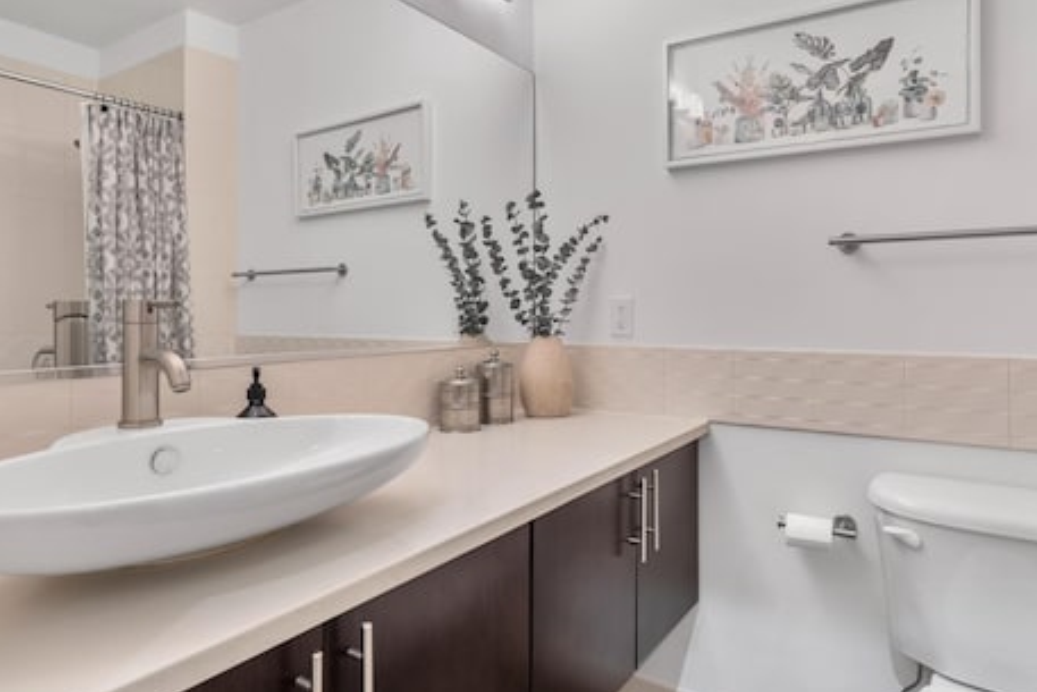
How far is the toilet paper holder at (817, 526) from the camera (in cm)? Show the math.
Edge pixels: (777, 527), (858, 529)
Real size ≈ 18.3 cm
Size in the image = √((858 - 777)² + (529 - 527)²) = 81 px
Focal length ≈ 660 px
Distance = focal length × real size / size in the image = 660 × 18.3 / 81 = 149.1 cm
